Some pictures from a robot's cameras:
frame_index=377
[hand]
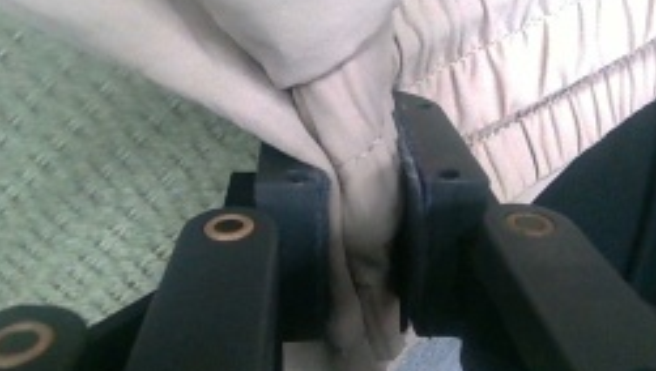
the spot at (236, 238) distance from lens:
79 millimetres
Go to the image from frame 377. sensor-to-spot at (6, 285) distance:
287 millimetres
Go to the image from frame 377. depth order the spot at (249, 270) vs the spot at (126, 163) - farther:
the spot at (126, 163)
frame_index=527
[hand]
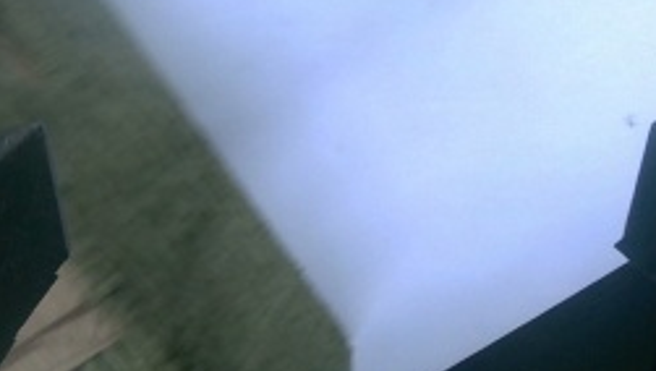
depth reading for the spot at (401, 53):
235 millimetres
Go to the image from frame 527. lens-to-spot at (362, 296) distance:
262 millimetres
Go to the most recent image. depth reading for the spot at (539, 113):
240 millimetres
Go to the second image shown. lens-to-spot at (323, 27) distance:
232 millimetres
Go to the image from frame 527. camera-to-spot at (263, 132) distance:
243 millimetres
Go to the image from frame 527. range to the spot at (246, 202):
246 millimetres
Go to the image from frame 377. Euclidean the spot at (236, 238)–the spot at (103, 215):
230 millimetres
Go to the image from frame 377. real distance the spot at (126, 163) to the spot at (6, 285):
90 millimetres
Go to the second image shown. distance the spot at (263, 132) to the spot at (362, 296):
88 millimetres
